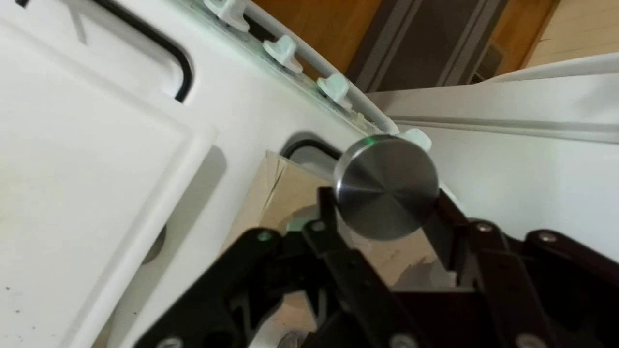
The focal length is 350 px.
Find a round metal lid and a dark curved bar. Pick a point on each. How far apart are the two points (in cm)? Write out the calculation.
Round metal lid: pixel (384, 188), depth ≈ 15.0 cm
Dark curved bar: pixel (306, 145), depth ≈ 34.7 cm
Difference in the image plane ≈ 5.0 cm
Depth difference = 34.7 − 15.0 = 19.7 cm
Distance = √(difference in the image plane² + depth difference²) = √(5.0² + 19.7²) = 20.3 cm
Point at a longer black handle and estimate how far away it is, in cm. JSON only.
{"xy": [158, 40], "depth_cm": 29.2}
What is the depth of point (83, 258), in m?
0.266
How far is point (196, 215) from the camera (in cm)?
32.7
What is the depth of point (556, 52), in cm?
139.9
